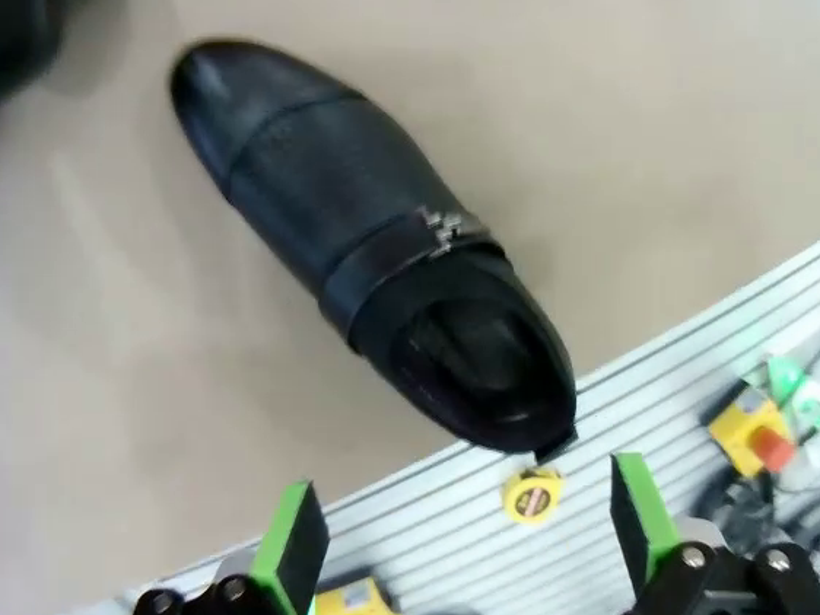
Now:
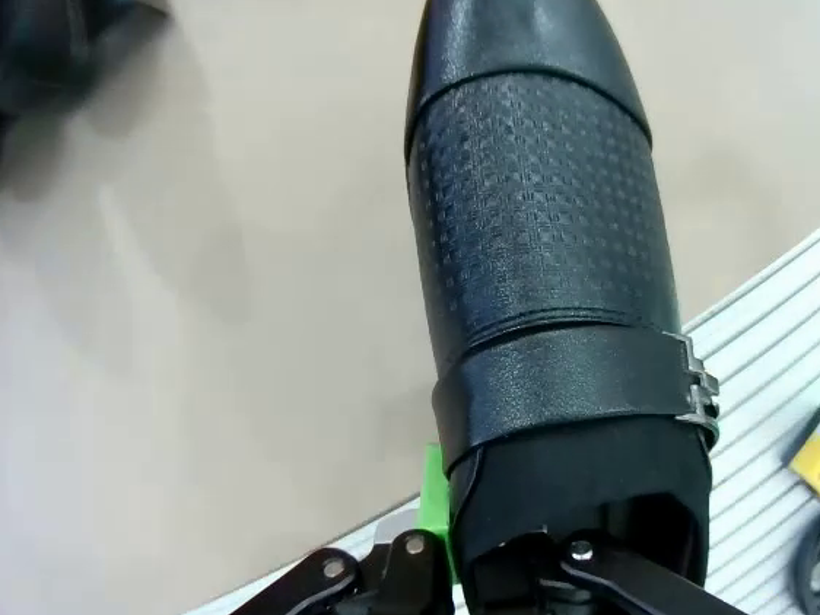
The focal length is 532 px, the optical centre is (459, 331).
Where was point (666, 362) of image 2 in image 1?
on the gripper
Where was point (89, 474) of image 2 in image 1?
[68, 456]
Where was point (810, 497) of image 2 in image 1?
[719, 453]
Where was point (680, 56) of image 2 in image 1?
[706, 82]
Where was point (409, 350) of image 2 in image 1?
hidden
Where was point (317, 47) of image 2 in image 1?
[326, 16]
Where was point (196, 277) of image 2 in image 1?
[180, 269]
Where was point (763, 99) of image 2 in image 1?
[770, 136]
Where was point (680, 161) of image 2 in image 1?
[682, 190]
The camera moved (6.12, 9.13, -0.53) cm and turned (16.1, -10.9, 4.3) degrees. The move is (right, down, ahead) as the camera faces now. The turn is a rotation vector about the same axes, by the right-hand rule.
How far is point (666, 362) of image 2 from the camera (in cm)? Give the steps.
Same point in image 1: it moves with the camera, so can't triangulate
Estimated depth ≈ 10.9 cm
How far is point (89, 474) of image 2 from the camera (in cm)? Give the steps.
Same point in image 1: (68, 456)
Lens distortion: too large to triangulate
Estimated depth ≈ 31.9 cm
